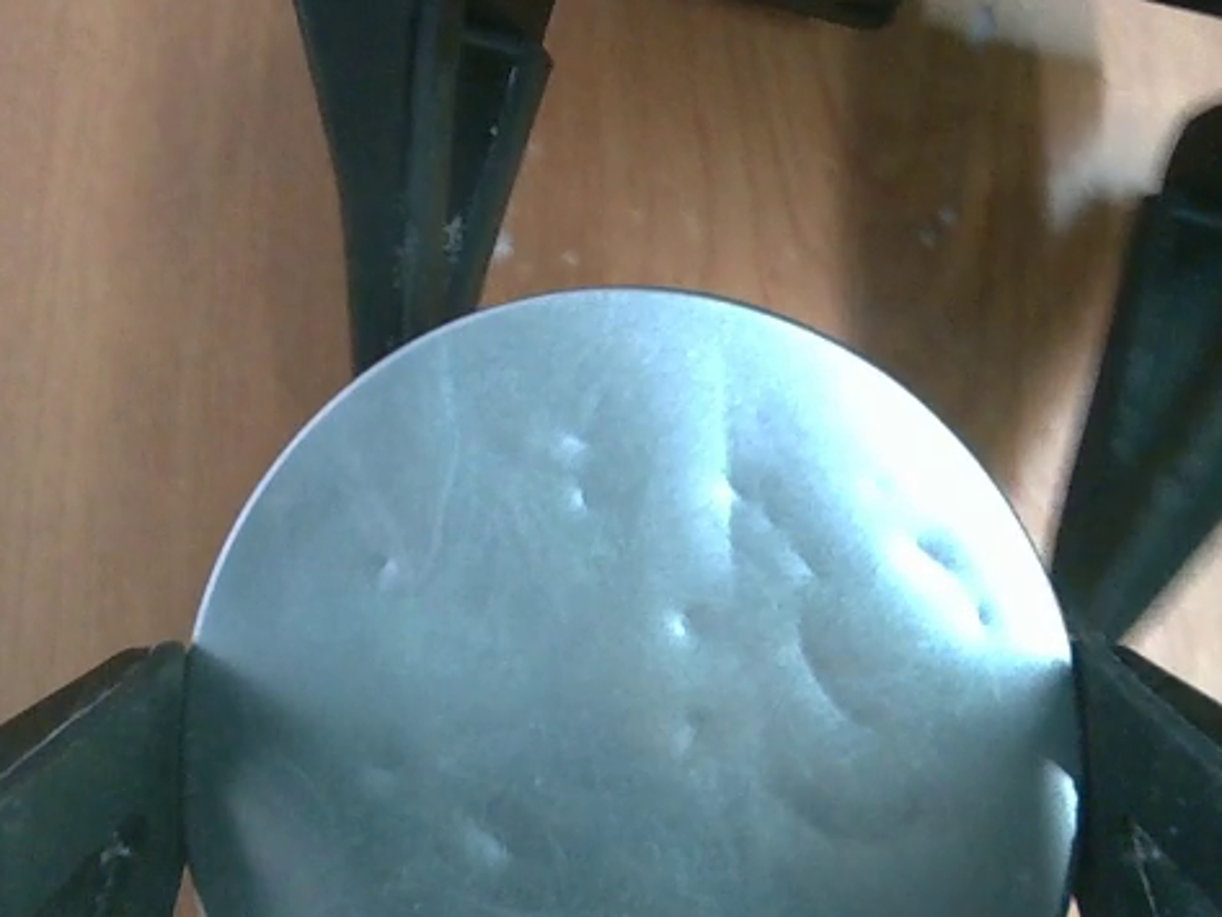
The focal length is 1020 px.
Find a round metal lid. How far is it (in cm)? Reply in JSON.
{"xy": [631, 636], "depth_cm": 9.2}
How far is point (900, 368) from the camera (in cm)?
16.0
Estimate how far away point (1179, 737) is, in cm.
7.5
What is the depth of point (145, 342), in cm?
16.5
